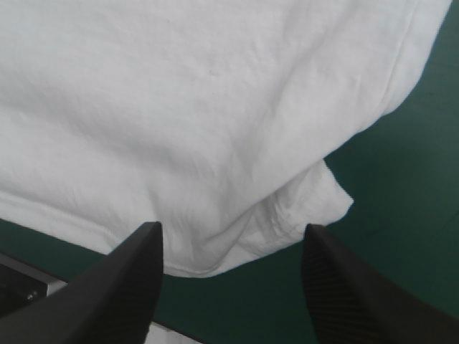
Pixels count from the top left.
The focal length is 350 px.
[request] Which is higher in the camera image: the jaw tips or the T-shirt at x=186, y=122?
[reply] The T-shirt at x=186, y=122.
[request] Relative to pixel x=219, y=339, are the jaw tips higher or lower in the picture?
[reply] Higher.
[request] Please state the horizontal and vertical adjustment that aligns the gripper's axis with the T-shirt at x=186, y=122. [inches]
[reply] 0.9 in left, 1.0 in up.
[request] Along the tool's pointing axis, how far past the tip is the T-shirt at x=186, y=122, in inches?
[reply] 2.7 in.
